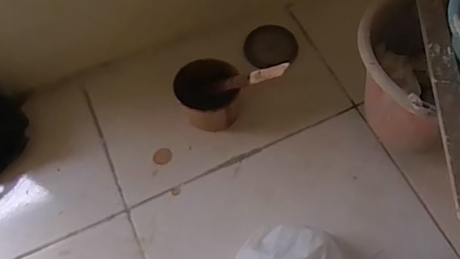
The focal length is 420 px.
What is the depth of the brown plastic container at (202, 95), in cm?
67.4
